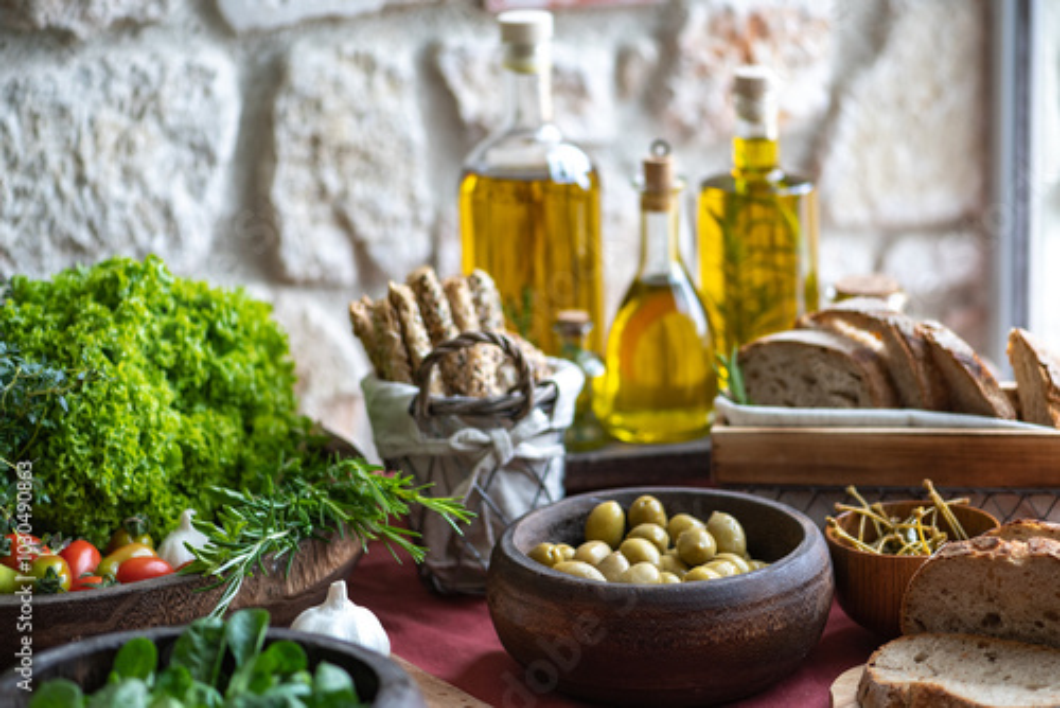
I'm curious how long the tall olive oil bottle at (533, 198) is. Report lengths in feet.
About 1 ft
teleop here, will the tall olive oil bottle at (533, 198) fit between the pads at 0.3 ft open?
Nope
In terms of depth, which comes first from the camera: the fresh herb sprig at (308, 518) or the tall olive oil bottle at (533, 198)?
The fresh herb sprig
